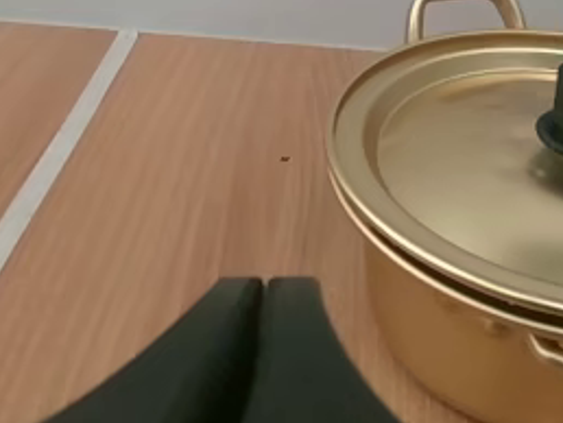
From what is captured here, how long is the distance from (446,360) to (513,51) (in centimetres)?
13.8

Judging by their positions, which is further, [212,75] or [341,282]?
[212,75]

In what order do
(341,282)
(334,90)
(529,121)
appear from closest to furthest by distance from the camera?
(529,121) → (341,282) → (334,90)

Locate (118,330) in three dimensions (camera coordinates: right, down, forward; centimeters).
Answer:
(-5.7, 4.2, 31.6)

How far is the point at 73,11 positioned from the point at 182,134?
13.6cm

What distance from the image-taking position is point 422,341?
272mm

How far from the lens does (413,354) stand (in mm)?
284

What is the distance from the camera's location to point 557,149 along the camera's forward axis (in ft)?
0.885

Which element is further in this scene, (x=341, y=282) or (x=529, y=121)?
(x=341, y=282)

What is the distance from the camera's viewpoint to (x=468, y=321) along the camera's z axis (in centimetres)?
24.3

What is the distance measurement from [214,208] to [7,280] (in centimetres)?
8.7

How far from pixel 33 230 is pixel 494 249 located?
0.656 ft

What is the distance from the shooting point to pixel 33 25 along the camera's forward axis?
505mm

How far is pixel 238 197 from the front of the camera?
0.378 meters

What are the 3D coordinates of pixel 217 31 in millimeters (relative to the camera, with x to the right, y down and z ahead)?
(-37, -106, 496)

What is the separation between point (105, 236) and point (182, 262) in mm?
37

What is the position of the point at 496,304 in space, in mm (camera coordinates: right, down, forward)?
(58, 25, 228)

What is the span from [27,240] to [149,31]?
18.9 cm

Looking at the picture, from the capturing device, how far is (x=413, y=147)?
28.5 centimetres

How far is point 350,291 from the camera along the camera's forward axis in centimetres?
33.2

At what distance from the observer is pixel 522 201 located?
0.836 feet

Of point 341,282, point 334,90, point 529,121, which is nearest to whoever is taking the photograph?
point 529,121
